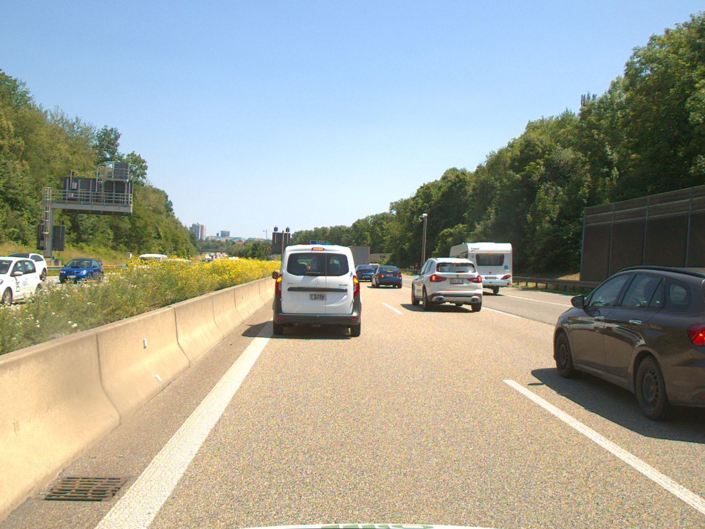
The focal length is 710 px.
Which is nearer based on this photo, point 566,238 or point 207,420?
point 207,420

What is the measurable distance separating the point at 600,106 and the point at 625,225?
1246 inches

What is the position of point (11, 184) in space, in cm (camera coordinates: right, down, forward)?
(-3765, -834, 7771)

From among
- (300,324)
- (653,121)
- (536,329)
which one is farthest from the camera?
(653,121)

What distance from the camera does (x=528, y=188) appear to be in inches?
3056

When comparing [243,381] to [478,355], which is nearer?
[243,381]

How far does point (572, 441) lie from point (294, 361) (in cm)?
529

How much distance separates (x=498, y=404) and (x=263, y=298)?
54.9 feet

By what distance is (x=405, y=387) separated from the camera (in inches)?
343

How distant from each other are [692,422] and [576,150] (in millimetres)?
64294

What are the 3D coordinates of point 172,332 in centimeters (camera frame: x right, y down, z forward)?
(-242, 87, 949)

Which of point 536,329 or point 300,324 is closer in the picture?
point 300,324

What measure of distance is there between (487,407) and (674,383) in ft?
5.99

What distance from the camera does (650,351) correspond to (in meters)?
7.30

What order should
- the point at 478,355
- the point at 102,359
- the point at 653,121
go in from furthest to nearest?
the point at 653,121 > the point at 478,355 > the point at 102,359

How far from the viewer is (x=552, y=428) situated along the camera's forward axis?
6626mm

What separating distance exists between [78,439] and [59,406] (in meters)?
0.28

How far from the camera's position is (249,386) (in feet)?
28.2

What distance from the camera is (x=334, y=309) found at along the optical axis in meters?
13.6

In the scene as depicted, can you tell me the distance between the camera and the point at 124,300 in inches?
382

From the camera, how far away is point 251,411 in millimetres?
7189

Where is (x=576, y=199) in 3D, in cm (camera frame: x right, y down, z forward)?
(2018, -559, 6437)

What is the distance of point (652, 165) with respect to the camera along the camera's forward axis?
150ft
